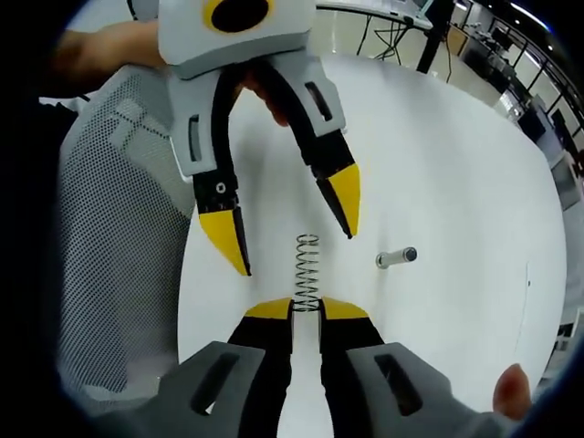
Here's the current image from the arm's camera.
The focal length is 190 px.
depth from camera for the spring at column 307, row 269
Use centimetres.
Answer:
approx. 17.9 cm
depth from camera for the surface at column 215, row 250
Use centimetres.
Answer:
approx. 18.9 cm
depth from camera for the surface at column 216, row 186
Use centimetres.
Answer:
approx. 9.5 cm
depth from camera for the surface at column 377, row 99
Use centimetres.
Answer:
approx. 25.8 cm
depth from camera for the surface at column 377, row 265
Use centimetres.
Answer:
approx. 17.8 cm
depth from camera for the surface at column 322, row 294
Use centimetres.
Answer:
approx. 17.2 cm
